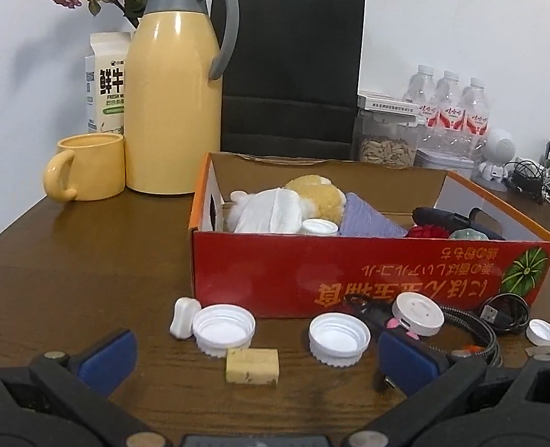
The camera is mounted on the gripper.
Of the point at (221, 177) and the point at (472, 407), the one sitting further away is the point at (221, 177).
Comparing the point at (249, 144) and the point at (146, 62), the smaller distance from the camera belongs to the point at (146, 62).
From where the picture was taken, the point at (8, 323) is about 0.230 metres away.
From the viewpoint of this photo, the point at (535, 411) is 0.057 metres away.
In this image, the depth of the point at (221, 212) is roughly 0.419 metres.
